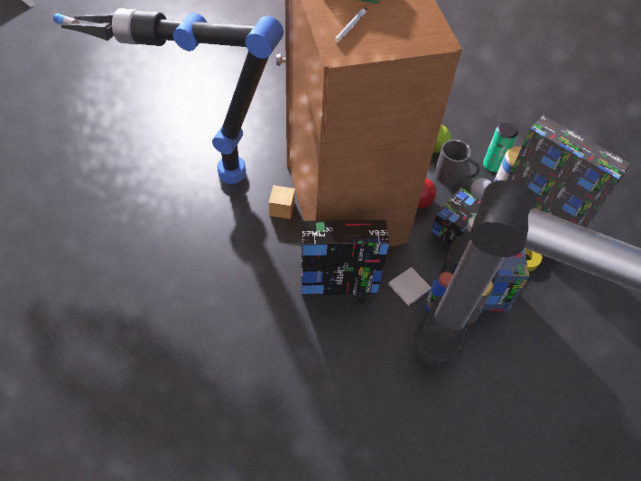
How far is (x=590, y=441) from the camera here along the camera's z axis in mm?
1212

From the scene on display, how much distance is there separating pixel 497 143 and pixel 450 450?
75.7cm

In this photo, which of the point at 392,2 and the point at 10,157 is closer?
the point at 392,2

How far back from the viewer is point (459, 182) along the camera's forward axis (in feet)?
5.18

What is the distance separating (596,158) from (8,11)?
5.845 ft

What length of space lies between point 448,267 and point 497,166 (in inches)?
15.66

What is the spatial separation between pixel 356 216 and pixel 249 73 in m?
0.37

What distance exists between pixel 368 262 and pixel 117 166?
0.73 meters

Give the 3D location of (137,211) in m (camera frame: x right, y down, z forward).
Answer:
(-0.451, -0.071, 1.488)

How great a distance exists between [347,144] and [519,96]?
34.35 inches

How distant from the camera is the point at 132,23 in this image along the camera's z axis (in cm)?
127.9

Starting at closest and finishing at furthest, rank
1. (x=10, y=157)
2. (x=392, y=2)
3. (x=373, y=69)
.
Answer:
1. (x=373, y=69)
2. (x=392, y=2)
3. (x=10, y=157)

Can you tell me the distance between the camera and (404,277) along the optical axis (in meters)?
1.40

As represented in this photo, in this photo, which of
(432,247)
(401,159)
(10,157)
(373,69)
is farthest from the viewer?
(10,157)

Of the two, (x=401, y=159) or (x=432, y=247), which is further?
(x=432, y=247)

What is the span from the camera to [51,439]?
116.9 centimetres

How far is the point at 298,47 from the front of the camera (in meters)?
1.17

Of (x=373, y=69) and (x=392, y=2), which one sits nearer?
(x=373, y=69)

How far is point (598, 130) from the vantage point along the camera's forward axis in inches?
67.22

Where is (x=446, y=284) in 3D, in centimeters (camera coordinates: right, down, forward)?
(26.1, 9.2, 126.2)

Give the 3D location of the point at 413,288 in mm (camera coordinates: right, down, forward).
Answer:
(213, 109, 1384)

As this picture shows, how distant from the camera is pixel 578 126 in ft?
5.62

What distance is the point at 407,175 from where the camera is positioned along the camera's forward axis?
124.4 centimetres
